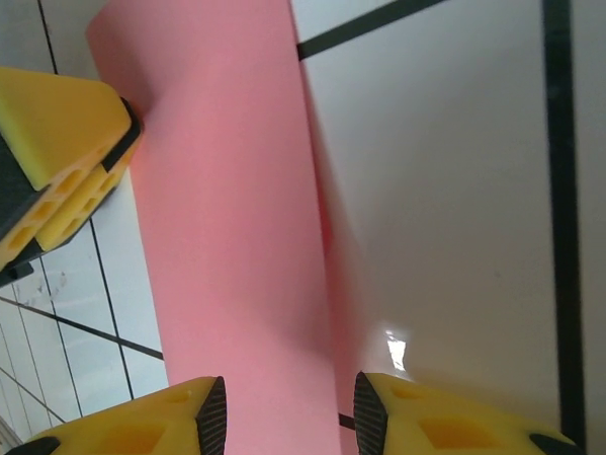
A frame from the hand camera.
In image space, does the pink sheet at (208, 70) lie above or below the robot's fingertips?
Above
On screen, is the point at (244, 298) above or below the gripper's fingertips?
Above
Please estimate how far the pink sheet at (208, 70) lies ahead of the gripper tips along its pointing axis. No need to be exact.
0.06 m
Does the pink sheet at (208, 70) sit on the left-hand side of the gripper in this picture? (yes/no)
Yes
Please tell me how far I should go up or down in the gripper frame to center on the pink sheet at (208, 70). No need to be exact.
Up: 0.07 m
